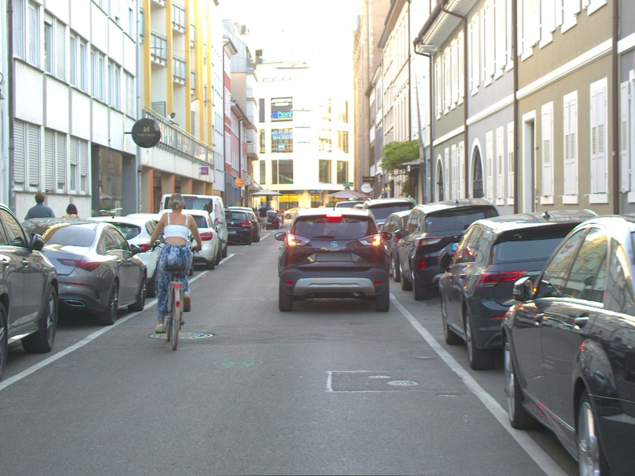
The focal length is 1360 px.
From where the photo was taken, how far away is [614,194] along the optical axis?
24.7 metres

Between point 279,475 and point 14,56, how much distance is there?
21508mm

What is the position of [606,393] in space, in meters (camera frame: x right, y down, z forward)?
(1.16, 0.62, 5.43)

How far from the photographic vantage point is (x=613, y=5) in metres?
24.1

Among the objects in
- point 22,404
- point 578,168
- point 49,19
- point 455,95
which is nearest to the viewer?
point 22,404

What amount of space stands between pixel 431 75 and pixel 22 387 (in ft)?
177

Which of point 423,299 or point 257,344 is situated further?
point 423,299

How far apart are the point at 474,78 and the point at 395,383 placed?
35687mm

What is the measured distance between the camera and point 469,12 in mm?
44739

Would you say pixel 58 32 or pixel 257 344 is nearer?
pixel 257 344

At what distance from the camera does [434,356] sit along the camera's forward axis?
14910mm

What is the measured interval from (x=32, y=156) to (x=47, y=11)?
4.00 m

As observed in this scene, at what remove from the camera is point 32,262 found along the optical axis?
44.5 ft

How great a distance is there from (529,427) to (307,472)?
1947mm

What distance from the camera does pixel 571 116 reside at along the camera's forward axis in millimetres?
28635

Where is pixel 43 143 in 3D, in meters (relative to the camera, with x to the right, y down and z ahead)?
(-6.23, -2.14, 30.93)

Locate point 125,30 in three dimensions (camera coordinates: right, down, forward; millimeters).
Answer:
(-6147, -6603, 43520)

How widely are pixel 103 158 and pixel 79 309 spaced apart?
2116cm

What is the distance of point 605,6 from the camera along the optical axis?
24864mm

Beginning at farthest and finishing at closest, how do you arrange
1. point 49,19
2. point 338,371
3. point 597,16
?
point 49,19 → point 597,16 → point 338,371

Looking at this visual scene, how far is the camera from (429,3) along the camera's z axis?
64.8 meters

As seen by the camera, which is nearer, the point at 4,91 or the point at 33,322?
the point at 33,322

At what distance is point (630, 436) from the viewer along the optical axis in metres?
5.64
